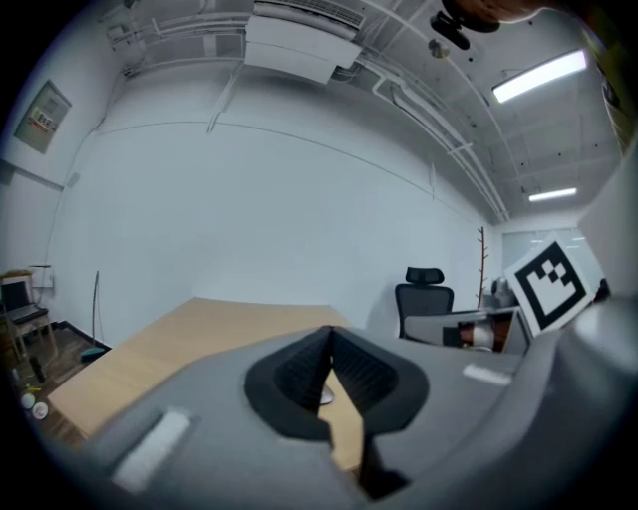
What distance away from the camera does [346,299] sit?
1.169 metres

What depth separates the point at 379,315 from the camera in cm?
129.3

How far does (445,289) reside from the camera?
3.331 feet

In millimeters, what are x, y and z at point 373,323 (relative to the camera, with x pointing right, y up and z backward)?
(463, -638, -1267)

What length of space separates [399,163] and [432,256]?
118.0 cm

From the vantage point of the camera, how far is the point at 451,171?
6.610ft

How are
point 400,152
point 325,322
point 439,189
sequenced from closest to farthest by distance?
point 325,322 < point 400,152 < point 439,189

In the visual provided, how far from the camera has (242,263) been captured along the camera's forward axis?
90.3 centimetres

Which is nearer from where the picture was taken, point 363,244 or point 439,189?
point 363,244

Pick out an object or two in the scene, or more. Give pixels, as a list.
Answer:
- mouse [324,396]

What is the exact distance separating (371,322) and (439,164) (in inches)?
101.08

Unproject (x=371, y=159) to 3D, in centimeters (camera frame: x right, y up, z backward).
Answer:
(48.2, 93.3, -131.5)

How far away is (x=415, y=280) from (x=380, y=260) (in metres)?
0.346

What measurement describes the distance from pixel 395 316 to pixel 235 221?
162.1 centimetres

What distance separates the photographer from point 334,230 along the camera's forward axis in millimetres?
1143

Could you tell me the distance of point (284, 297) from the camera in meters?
0.996

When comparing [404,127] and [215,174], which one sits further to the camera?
[404,127]

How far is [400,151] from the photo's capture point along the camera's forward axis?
1496mm
